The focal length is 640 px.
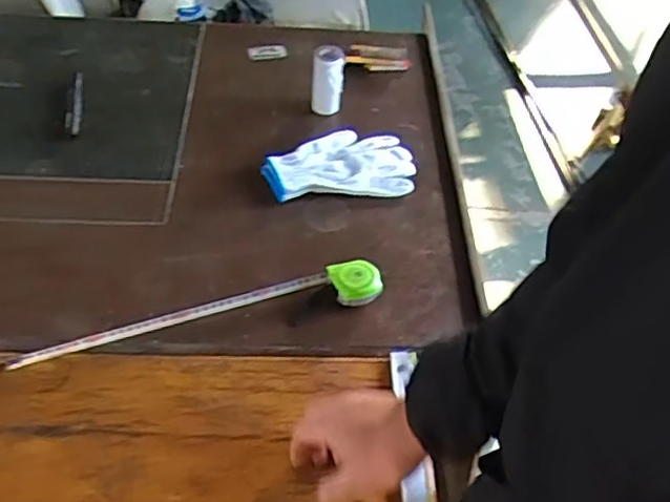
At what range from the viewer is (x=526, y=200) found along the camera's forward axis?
199.6 cm

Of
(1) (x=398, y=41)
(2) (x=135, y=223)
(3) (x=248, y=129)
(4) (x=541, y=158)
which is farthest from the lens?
(4) (x=541, y=158)

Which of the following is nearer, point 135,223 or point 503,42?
point 135,223

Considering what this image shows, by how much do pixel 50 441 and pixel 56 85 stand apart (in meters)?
0.65

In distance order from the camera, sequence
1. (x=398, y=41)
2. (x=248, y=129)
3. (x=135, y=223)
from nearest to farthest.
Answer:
(x=135, y=223) → (x=248, y=129) → (x=398, y=41)

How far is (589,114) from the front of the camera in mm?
2255

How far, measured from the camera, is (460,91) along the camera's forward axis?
2304 millimetres

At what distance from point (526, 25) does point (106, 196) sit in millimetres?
2165

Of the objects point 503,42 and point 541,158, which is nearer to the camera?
point 541,158

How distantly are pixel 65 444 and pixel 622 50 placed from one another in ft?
8.29

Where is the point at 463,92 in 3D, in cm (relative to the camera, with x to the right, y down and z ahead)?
(45.8, -56.3, 229.2)

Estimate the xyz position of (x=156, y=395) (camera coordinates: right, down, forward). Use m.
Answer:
(-0.197, 0.160, 0.713)

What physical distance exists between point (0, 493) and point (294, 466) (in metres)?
0.29

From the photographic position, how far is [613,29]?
8.589 ft

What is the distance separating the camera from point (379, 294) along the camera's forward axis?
0.80 metres

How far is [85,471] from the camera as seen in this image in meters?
0.65

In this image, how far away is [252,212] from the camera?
2.946 ft

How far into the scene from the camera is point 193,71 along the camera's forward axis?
42.52 inches

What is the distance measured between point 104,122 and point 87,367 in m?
0.43

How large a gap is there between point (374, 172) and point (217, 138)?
0.24 m

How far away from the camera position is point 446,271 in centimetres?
84.5

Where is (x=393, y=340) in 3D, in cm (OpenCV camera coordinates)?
(7.1, 10.9, 78.0)

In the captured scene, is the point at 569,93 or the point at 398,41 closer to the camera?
the point at 398,41
